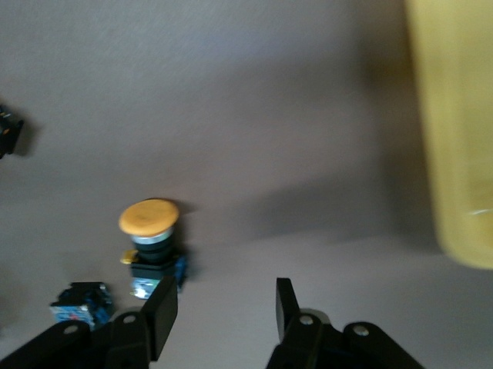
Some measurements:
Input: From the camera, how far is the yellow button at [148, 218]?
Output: 202 mm.
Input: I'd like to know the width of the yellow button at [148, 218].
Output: 38 mm.
